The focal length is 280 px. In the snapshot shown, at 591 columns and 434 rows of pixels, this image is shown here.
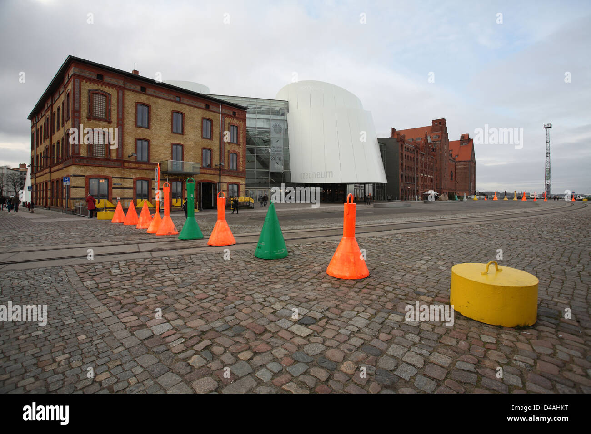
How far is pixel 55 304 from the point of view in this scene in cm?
365

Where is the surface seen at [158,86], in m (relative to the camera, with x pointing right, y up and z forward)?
(-12.60, 11.98, 25.73)

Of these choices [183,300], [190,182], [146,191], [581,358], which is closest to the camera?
[581,358]

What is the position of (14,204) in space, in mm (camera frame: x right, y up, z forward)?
(-26550, 1139, 26469)

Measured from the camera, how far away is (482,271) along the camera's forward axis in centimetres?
340

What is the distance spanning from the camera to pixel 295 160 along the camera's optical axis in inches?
1818

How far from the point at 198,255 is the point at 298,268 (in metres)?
2.58

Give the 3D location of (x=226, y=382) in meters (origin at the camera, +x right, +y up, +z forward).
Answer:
(-0.52, -1.26, 2.13)

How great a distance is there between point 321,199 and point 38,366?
2056 inches

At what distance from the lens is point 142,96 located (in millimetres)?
24891

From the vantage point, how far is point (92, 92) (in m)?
22.1

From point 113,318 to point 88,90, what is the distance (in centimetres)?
2589

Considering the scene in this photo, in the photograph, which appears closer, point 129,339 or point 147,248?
point 129,339

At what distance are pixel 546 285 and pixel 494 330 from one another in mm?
2295

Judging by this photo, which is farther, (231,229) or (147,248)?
(231,229)

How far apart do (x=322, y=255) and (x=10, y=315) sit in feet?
17.0

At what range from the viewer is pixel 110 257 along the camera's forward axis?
630 centimetres

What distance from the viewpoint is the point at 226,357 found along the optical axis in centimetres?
245

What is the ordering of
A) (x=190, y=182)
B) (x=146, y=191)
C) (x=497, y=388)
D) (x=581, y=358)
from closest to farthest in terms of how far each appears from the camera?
(x=497, y=388), (x=581, y=358), (x=190, y=182), (x=146, y=191)

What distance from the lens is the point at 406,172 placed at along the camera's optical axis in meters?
70.9

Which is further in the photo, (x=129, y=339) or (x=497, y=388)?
(x=129, y=339)

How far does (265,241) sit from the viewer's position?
6.26 m

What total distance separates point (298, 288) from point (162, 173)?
25.9 m
